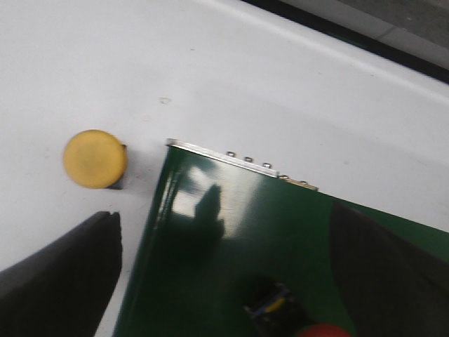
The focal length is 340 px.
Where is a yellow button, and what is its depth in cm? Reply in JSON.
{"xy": [94, 154], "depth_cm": 21.9}
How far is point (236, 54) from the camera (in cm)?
32.2
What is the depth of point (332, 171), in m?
0.327
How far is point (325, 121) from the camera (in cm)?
33.3
